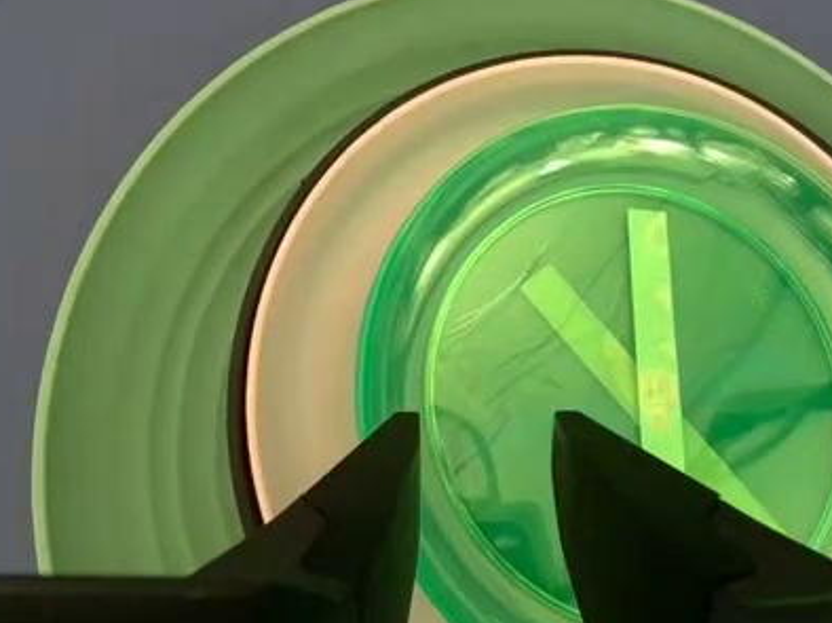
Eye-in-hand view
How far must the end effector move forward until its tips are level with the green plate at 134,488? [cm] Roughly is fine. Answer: 5 cm along the approach axis.
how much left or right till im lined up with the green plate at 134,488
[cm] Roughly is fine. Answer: Probably 8 cm left.
